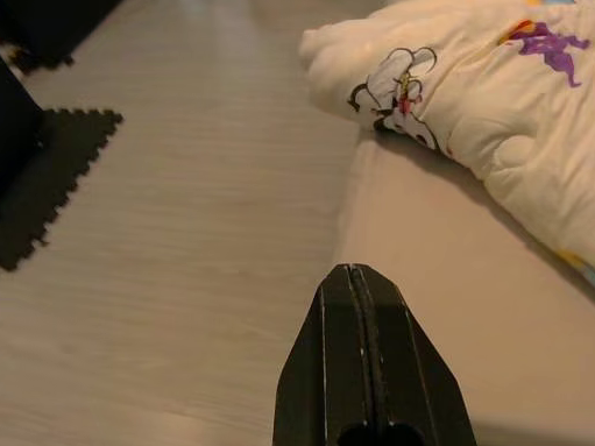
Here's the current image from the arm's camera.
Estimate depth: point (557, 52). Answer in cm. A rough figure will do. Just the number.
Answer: 48
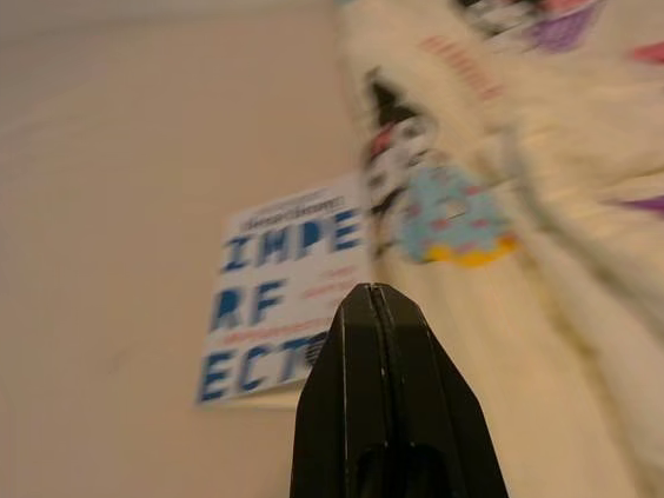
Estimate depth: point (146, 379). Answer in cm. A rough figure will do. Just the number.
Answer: 38
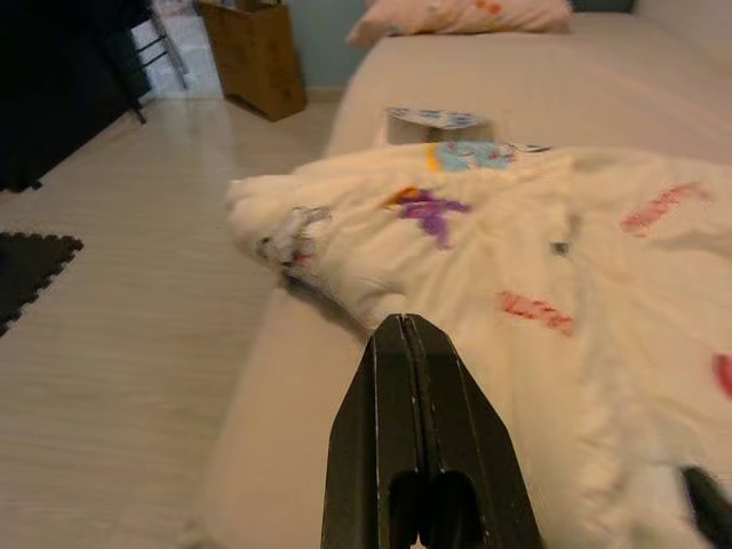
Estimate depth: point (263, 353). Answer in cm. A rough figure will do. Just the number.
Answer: 55
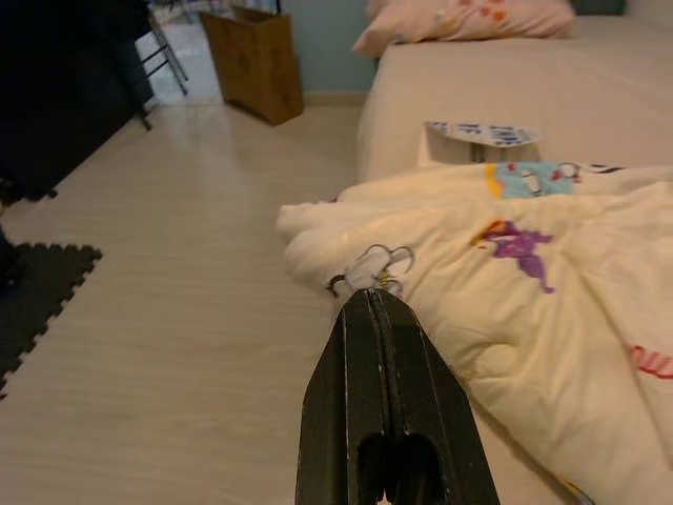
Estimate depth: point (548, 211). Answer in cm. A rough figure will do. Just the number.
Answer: 52
